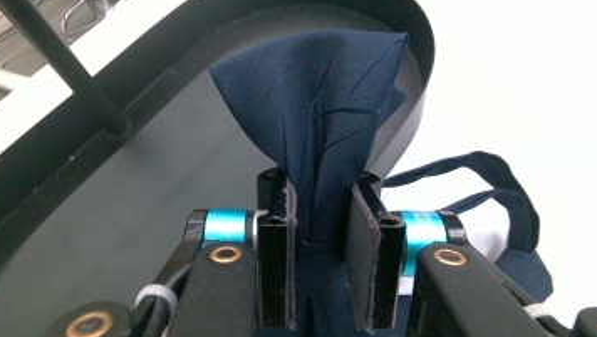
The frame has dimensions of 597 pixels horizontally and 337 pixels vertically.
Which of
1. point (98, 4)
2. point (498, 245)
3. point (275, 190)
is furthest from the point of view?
point (98, 4)

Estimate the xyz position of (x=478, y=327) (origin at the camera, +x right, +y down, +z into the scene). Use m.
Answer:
(0.026, 0.023, 0.052)

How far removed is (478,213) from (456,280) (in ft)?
0.354

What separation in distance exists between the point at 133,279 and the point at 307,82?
0.133 metres

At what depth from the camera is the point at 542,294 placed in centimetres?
12.8

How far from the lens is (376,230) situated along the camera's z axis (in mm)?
75

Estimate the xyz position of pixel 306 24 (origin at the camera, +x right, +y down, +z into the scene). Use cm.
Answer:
(0.5, -9.2, 23.5)

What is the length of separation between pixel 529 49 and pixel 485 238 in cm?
11.5

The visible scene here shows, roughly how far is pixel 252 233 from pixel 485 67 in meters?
0.176

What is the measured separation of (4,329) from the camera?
157 mm

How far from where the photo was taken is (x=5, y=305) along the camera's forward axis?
0.163 metres

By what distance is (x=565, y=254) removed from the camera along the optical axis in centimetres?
14.5

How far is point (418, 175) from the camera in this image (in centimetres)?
17.2

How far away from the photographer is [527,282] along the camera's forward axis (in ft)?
0.408

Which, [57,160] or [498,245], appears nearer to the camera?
[498,245]

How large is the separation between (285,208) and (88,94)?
0.151 metres

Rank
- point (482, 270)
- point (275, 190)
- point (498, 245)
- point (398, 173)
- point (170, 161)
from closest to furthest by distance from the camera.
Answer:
point (482, 270) → point (275, 190) → point (498, 245) → point (398, 173) → point (170, 161)

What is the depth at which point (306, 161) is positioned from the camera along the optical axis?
83 mm

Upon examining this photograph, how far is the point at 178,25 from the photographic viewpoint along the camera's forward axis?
22.3cm

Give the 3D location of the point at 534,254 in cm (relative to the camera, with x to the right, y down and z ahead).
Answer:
(9.0, 3.3, 14.3)

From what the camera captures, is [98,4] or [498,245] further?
[98,4]

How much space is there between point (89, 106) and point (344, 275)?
16.5 centimetres

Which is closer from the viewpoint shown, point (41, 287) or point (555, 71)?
point (41, 287)
